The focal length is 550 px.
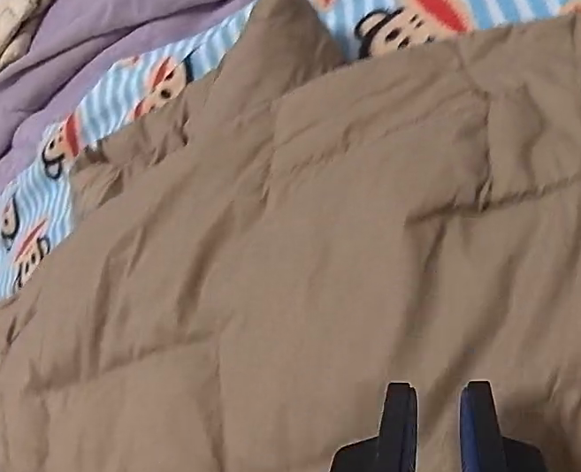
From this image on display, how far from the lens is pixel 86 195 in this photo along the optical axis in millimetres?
355

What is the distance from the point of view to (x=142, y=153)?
0.352m

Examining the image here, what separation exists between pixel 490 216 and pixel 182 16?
0.433 metres

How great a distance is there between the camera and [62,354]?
25.1 centimetres

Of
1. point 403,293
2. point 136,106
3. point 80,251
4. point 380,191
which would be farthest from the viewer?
point 136,106

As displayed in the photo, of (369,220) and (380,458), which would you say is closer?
(380,458)

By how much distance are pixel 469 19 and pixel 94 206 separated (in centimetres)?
25.4

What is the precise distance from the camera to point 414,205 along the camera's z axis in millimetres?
164

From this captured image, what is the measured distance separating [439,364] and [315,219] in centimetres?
6.8

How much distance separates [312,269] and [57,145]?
420 mm

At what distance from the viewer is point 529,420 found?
0.402 feet

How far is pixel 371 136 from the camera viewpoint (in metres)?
0.188

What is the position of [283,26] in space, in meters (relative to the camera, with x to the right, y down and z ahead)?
(-0.008, -0.109, 0.270)

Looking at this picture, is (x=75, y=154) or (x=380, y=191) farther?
(x=75, y=154)

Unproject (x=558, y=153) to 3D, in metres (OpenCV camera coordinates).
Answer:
(0.080, -0.026, 0.149)

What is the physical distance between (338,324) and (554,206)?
0.238ft

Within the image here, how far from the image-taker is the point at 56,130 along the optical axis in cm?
53.1

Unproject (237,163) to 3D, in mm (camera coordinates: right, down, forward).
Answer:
(-22, -29, 221)

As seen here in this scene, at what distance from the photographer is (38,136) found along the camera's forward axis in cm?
61.2

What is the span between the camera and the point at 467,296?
0.475 ft

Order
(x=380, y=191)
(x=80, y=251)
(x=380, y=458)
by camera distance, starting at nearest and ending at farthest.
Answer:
(x=380, y=458), (x=380, y=191), (x=80, y=251)

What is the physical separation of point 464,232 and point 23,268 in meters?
0.483

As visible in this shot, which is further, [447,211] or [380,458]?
[447,211]
